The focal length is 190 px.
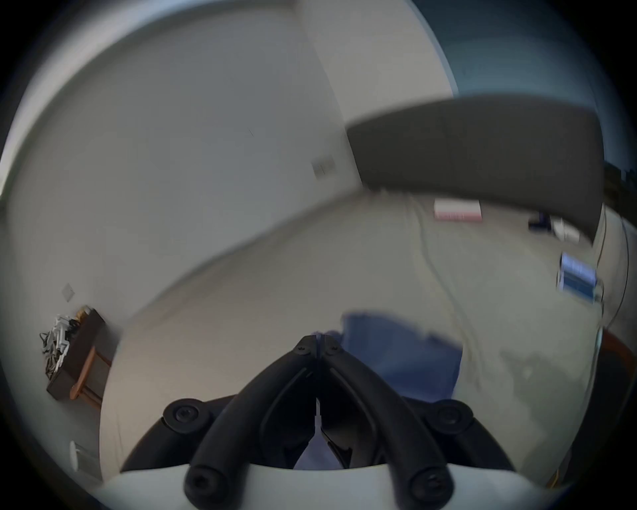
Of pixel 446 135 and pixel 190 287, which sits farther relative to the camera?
pixel 190 287

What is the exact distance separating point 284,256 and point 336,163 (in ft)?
2.725

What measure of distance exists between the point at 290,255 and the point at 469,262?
2.124 feet

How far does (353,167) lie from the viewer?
4.241 feet

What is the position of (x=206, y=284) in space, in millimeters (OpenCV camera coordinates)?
(-549, 140, 811)

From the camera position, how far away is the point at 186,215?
90.3cm

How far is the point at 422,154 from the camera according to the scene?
2.557ft

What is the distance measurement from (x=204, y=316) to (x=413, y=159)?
1222 millimetres

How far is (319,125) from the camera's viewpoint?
1.074 meters

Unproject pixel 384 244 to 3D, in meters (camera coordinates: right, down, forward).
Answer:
(0.225, -0.038, 0.624)

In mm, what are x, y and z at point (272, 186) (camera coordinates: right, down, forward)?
(-283, -425, 1091)

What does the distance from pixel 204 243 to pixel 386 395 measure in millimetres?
1198

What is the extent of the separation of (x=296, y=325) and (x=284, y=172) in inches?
37.82

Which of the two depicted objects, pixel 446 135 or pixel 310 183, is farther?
pixel 310 183

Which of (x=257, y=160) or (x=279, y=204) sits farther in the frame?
(x=279, y=204)

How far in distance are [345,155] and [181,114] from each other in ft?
3.677

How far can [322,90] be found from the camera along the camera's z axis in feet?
3.223

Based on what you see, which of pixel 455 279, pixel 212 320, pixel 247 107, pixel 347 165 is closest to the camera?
pixel 455 279

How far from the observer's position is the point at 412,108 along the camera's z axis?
657mm

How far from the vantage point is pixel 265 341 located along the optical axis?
433mm

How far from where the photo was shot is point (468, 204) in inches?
25.38

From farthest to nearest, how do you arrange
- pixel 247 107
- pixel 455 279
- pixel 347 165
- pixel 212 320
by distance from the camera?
pixel 347 165 > pixel 247 107 > pixel 212 320 > pixel 455 279

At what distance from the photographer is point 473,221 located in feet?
1.799
